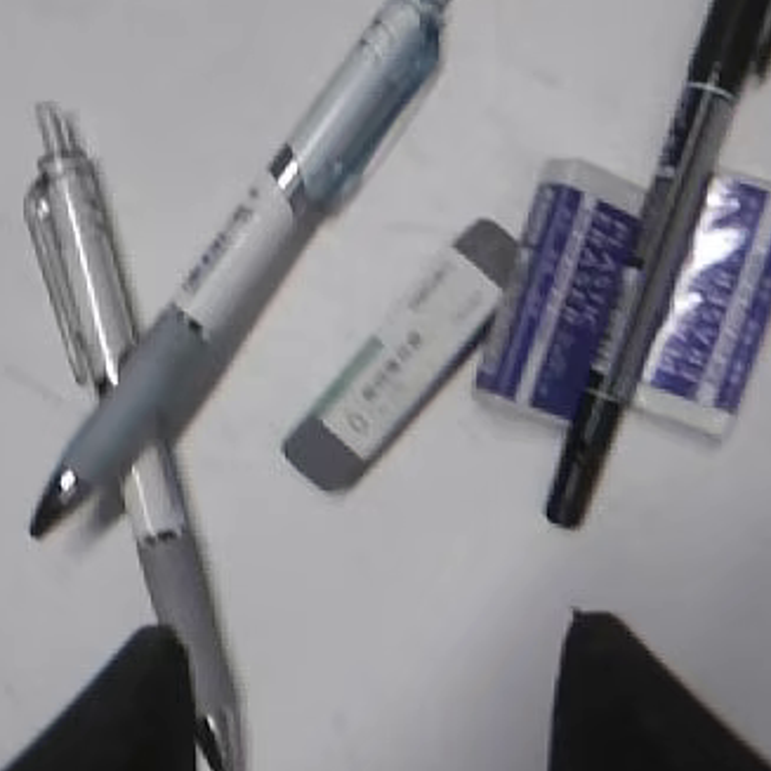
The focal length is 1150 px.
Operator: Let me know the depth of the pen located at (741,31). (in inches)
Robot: About 8.7 inches.
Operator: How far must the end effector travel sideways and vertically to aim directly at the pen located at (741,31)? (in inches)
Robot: Right: 2.8 inches, up: 2.3 inches.
